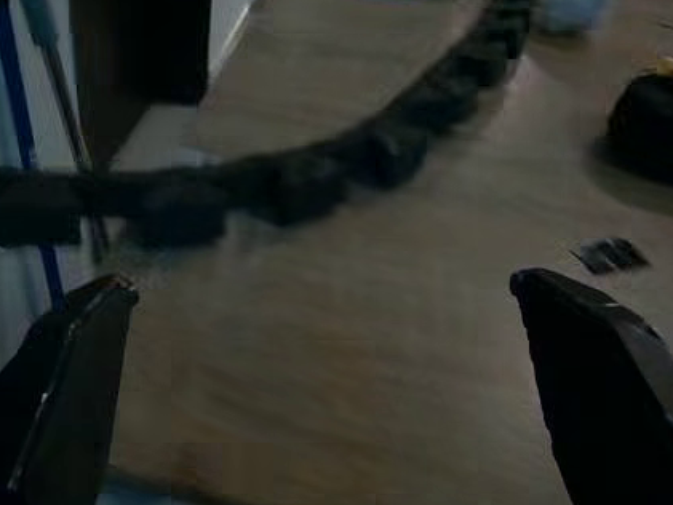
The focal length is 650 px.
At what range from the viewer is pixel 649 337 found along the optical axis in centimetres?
8.3

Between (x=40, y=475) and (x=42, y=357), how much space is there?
13 mm

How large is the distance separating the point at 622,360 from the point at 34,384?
2.67 inches

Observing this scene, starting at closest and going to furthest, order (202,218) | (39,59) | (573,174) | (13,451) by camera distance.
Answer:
(13,451) → (202,218) → (573,174) → (39,59)

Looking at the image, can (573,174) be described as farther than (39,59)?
No

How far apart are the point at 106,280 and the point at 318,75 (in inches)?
13.61

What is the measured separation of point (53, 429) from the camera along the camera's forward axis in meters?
0.071

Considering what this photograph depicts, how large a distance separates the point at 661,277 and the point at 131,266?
0.751 feet

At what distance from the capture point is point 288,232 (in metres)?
0.276

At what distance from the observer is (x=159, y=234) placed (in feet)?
0.852

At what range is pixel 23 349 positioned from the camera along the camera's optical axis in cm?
7.9

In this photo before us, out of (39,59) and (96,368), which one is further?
(39,59)

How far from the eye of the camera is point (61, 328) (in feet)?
0.260

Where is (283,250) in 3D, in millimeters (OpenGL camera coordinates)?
(-21, 1, -267)

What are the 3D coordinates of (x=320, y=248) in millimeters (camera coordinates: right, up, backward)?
(-7, 2, -272)

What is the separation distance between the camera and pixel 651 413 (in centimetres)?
7.6

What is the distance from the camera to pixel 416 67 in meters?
0.457
